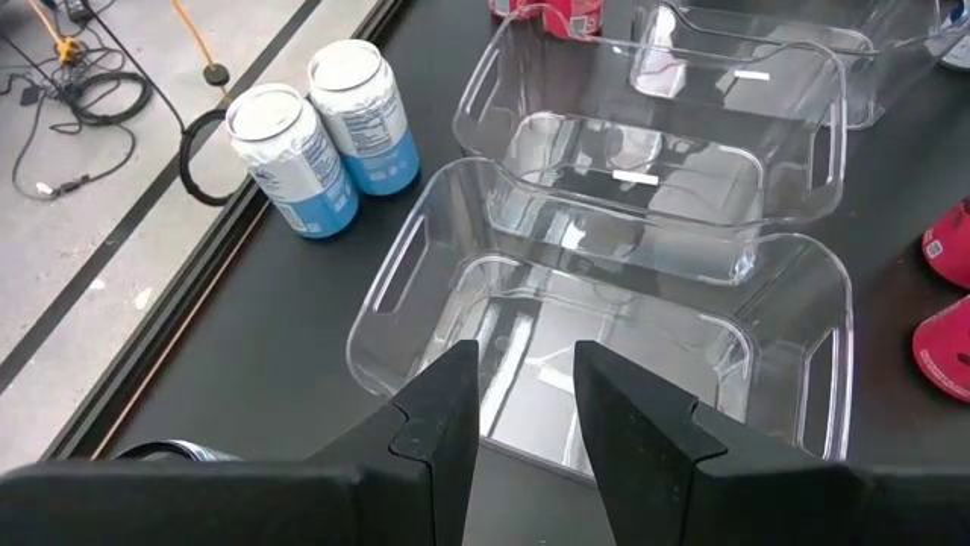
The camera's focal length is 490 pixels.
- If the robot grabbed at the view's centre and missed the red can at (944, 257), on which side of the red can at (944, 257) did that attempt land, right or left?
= left
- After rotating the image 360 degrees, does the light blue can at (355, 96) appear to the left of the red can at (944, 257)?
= yes
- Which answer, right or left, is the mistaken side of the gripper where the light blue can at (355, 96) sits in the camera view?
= right
